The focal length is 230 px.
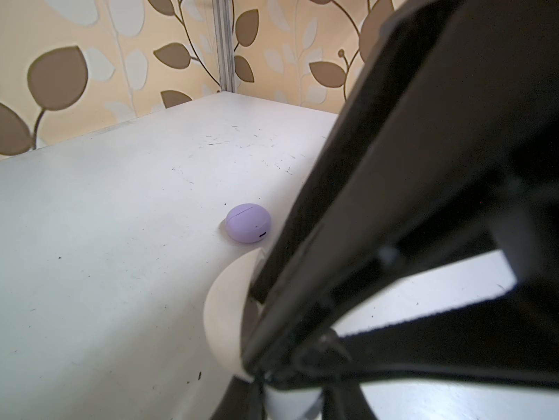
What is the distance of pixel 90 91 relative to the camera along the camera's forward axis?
1.541ft

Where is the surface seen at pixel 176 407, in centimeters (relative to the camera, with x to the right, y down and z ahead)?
(-6.2, 11.4, 14.9)

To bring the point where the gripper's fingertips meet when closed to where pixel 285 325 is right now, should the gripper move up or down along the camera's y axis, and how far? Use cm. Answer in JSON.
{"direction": "up", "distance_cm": 2.5}

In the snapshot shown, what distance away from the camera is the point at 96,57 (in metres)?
0.464

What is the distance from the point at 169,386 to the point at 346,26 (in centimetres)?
71.8

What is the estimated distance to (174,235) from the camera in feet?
0.856

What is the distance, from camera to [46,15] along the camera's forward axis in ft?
1.292

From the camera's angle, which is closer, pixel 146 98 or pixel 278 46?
pixel 146 98

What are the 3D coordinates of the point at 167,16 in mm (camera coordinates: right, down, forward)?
(-258, -420, 560)

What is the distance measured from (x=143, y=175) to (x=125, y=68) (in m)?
0.310

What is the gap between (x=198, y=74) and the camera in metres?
0.683

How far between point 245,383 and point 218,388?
11.7 centimetres

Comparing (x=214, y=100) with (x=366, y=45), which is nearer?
(x=366, y=45)

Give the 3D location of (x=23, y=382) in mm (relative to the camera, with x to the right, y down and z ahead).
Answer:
(-161, 102, 160)

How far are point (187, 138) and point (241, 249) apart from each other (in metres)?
0.300

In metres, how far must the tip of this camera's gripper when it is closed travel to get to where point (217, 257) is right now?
0.158

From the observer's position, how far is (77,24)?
0.428 meters

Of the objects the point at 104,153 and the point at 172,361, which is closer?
the point at 172,361

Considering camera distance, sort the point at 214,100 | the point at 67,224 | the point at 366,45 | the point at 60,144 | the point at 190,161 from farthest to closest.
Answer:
the point at 214,100 → the point at 366,45 → the point at 60,144 → the point at 190,161 → the point at 67,224

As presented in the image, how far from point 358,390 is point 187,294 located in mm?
179

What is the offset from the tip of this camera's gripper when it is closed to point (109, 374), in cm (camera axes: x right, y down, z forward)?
(-11.8, 5.1, 6.7)

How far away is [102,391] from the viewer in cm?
15.5

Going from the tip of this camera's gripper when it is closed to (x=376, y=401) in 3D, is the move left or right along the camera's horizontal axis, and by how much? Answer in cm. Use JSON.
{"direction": "right", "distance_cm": 5.7}

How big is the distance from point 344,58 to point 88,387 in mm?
720

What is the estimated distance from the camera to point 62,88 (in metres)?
0.433

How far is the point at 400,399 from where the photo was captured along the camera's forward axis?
150mm

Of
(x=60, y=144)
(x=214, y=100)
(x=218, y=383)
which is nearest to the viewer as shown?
(x=218, y=383)
